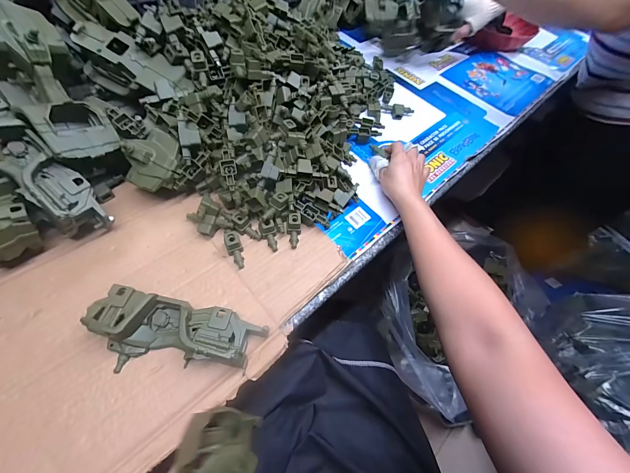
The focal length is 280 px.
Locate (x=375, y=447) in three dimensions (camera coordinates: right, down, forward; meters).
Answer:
(0.081, 0.282, 0.377)

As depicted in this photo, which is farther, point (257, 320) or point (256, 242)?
point (256, 242)

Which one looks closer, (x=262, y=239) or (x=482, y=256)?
(x=262, y=239)

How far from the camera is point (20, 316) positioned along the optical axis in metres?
0.31

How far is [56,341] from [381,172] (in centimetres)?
46.3

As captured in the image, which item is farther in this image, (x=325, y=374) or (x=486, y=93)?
(x=486, y=93)

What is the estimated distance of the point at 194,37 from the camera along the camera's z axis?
0.42 meters

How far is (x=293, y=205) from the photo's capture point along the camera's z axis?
0.39 m

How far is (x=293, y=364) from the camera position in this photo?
1.360ft

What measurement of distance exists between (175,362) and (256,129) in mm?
304

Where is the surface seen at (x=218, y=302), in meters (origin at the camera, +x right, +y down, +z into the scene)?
(-0.117, 0.080, 0.342)

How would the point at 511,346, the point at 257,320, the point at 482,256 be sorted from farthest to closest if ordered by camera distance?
the point at 482,256, the point at 257,320, the point at 511,346

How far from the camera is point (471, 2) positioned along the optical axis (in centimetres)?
61.7

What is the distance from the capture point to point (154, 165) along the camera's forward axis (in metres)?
0.37

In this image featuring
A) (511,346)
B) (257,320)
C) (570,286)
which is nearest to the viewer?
(511,346)

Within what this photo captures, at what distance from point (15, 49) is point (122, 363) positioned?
0.35 m

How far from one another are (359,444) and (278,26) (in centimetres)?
64.1

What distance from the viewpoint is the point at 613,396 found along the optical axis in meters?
0.58

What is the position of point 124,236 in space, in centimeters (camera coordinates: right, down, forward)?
(-25.4, 0.0, 37.5)

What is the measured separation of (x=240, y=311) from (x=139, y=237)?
6.81 inches

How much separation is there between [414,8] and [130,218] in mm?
784

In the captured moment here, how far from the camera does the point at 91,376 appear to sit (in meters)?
0.29

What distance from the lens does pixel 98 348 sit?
0.30m
